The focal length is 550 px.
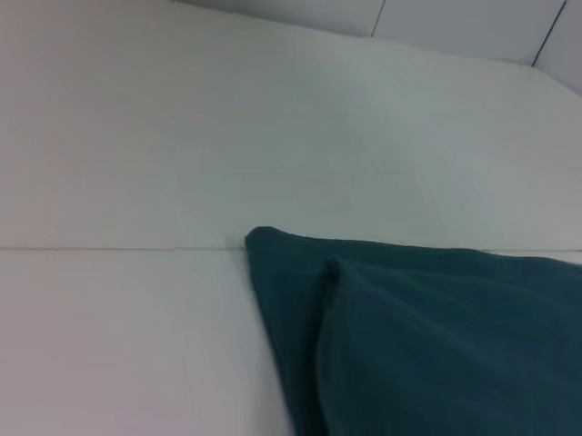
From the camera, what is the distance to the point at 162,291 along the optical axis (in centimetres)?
31.1

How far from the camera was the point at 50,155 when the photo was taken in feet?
1.294

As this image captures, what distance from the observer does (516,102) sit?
0.852m

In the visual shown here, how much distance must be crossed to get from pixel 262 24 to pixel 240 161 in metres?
0.460

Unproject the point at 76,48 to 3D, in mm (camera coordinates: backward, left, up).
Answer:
(-569, 212, 177)

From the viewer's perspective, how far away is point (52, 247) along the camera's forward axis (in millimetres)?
318

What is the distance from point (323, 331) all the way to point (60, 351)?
0.137 meters

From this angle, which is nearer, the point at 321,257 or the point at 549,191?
the point at 321,257

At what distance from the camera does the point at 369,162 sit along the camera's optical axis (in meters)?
0.528

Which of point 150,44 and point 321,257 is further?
point 150,44

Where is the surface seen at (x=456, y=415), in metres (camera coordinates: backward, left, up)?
(-0.283, -0.087, -0.099)

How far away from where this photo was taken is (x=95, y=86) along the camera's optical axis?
50.7 cm

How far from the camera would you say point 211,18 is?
0.802 metres

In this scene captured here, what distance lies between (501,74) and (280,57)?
0.469 m

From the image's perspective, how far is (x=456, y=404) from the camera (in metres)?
0.290

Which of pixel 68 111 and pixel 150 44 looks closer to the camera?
pixel 68 111

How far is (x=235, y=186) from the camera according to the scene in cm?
42.5

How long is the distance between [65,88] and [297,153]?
0.211 metres

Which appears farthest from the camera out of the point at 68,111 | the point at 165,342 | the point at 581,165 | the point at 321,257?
the point at 581,165

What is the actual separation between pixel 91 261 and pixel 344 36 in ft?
2.378

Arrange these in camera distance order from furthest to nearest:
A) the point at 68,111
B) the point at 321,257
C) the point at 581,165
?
the point at 581,165, the point at 68,111, the point at 321,257

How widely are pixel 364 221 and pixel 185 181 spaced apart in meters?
0.141

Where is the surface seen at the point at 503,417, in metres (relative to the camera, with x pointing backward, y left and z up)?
(-0.290, -0.113, -0.102)
